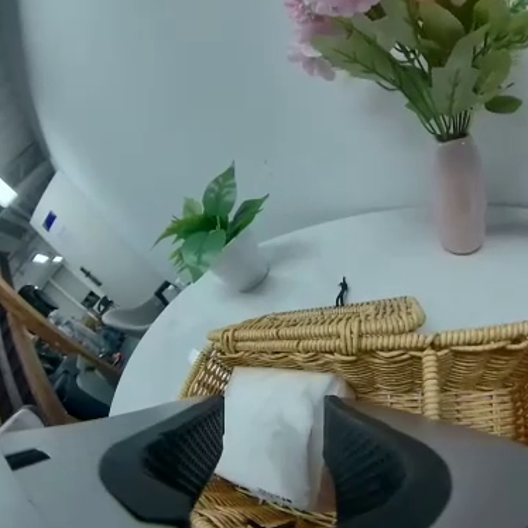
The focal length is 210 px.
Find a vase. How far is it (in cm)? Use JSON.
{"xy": [240, 266], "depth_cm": 35.1}
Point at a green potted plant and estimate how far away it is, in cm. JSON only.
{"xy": [215, 240], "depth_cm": 26.7}
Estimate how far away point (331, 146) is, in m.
0.294
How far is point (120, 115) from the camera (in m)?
0.466
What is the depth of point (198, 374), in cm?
18.5
